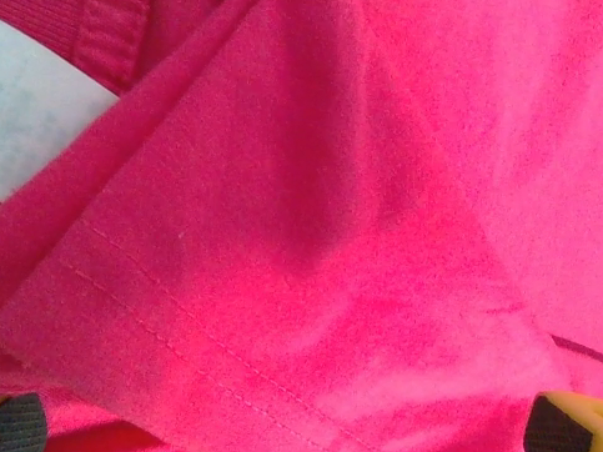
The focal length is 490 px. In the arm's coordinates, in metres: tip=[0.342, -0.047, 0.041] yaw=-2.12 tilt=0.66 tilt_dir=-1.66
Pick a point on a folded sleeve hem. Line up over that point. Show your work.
Folded sleeve hem: pixel (234, 380)
Going straight down, the gripper lands at: (225, 368)
Error right in the picture ≈ 0.003 m
Error up in the picture ≈ -0.004 m
Picture right, in the arm's axes = (cos(yaw), sin(yaw)) = (cos(-2.12), sin(-2.12)) = (-0.522, -0.853)
Picture up, in the arm's axes = (-sin(yaw), cos(yaw)) = (0.853, -0.522)
Move = error right × picture right + error up × picture up = 0.003 × (-0.522, -0.853) + (-0.004) × (0.853, -0.522) = (-0.005, 0.000) m
New position = tip + move = (0.342, -0.047) + (-0.005, 0.000) = (0.337, -0.047) m
Distance to move = √((-0.005)² + 0.000²) = 0.005 m
Lined up to begin with (within 0.02 m)? 0.005 < 0.02, so yes
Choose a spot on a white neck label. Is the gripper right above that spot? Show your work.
White neck label: pixel (11, 110)
Going straight down, the gripper lands at: (225, 368)
Error right in the picture ≈ -0.038 m
Error up in the picture ≈ 0.056 m
Picture right, in the arm's axes = (cos(yaw), sin(yaw)) = (cos(-2.12), sin(-2.12)) = (-0.522, -0.853)
Picture up, in the arm's axes = (-sin(yaw), cos(yaw)) = (0.853, -0.522)
Move = error right × picture right + error up × picture up = -0.038 × (-0.522, -0.853) + 0.056 × (0.853, -0.522) = (0.068, 0.003) m
New position = tip + move = (0.342, -0.047) + (0.068, 0.003) = (0.410, -0.044) m
Distance to move = √(0.068² + 0.003²) = 0.068 m
Lined up (within 0.02 m)? 0.068 ≥ 0.02, so no
